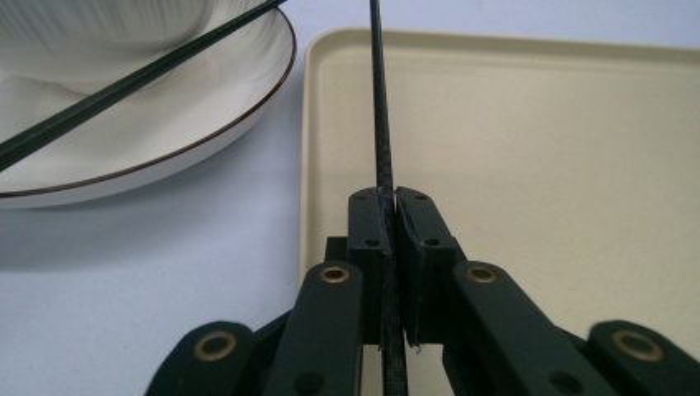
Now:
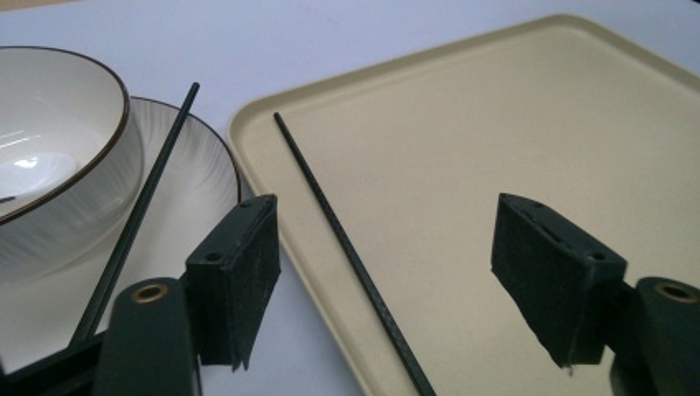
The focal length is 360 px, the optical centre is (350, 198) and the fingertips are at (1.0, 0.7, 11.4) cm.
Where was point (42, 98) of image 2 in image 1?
out of view
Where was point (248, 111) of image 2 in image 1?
[344, 38]
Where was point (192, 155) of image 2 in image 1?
[263, 52]
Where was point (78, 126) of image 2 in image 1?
out of view
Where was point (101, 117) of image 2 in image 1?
out of view
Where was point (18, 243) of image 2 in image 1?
[27, 16]
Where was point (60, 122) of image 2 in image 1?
out of view
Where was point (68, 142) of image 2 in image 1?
out of view
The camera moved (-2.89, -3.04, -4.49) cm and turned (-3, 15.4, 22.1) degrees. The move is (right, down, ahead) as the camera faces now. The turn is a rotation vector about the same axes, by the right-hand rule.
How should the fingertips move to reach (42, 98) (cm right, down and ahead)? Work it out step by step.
Match in image 1: out of view, so can't triangulate
Estimated depth: about 17.6 cm
Right of the camera: about -15.3 cm
Down from the camera: about -5.0 cm
From the fingertips = (right, down, depth) - fingertips = (-15.3, -5.0, 17.6) - (1.0, 0.7, 11.4) = (-16.3, -5.7, 6.2) cm
Between the fingers? no
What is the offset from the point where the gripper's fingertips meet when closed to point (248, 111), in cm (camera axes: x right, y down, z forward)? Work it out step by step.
Match in image 1: (344, 38)
Lens distortion: small
Corrected for the turn = (344, 38) rotated by (3, -15.4, -22.1) degrees = (174, 39)
Disparity in x = 174 - 248 = -74 px
Pixels from centre = 174 - 350 = -176 px
Depth = (focal length * move right - pixels from centre * move ahead) / disparity = (360 * (-2.89) - (-176) * (-4.49)) / (-74) = (-1040.4 - 790.24) / (-74) = -1830.64 / (-74) = 24.7 cm
Right of the camera = (x - centre x) * depth / focal length = (248 - 350) * 24.7 / 360 = -7.0 cm
Down from the camera = (y - centre y) * depth / focal length = (111 - 198) * 24.7 / 360 = -6.0 cm
From the fingertips = (right, down, depth) - fingertips = (-7.0, -6.0, 24.7) - (1.0, 0.7, 11.4) = (-8.0, -6.7, 13.3) cm
Between the fingers? no
